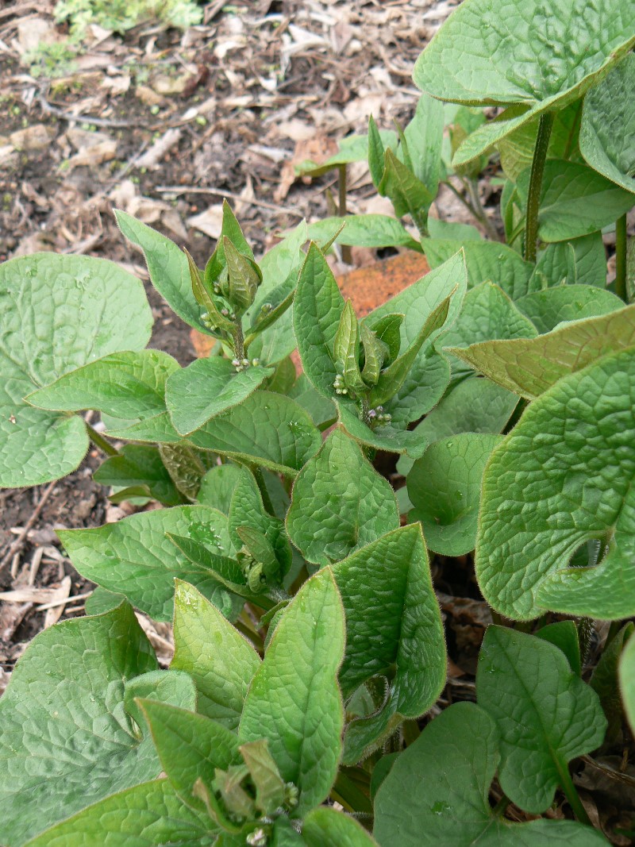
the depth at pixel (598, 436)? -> Roughly 52.0 cm.
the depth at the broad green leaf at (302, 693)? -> Roughly 51.8 cm.
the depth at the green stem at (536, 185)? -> Roughly 70.7 cm.
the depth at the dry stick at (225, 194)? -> Roughly 106.5 cm.
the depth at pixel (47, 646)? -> Roughly 60.2 cm.
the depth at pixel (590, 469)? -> Roughly 52.8 cm.
